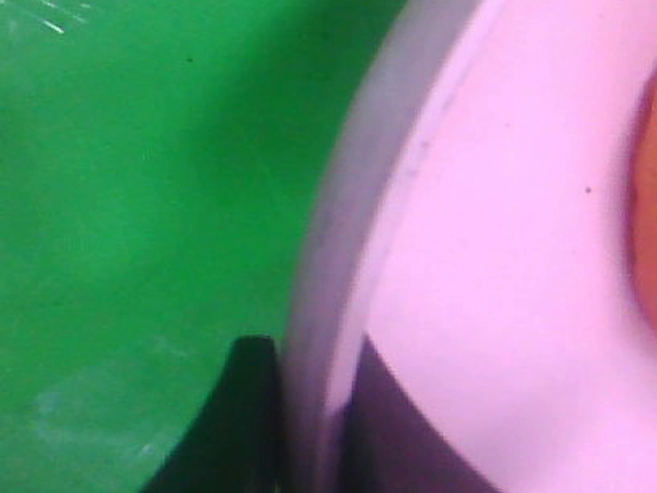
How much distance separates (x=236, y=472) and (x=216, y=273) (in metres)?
0.141

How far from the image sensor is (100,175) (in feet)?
0.647

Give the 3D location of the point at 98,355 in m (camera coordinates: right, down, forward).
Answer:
(-0.060, 0.029, 0.211)

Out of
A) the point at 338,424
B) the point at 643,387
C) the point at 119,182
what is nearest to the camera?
the point at 338,424

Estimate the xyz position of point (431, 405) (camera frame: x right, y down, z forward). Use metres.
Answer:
(0.016, 0.025, 0.133)

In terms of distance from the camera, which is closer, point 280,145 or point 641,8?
point 641,8

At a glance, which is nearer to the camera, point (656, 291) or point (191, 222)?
point (656, 291)

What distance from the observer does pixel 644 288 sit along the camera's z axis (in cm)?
15.3

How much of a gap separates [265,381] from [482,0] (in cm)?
5.2

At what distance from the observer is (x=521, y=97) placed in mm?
124

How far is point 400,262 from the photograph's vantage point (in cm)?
12.1

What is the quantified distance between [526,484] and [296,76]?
0.387 ft

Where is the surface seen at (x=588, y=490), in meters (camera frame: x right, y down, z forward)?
(0.048, 0.045, 0.158)

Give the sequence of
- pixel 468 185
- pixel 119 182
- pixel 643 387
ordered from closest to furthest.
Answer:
pixel 468 185
pixel 643 387
pixel 119 182

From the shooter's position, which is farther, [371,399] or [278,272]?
[278,272]

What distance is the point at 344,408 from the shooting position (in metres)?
0.094

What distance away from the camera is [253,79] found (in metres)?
0.210

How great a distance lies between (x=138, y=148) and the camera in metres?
0.200

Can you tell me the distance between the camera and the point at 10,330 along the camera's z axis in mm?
198

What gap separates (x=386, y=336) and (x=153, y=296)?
0.107 m

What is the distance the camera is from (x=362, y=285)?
9.0 centimetres

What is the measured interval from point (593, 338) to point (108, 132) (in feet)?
0.392

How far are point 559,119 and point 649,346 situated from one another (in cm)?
5.3
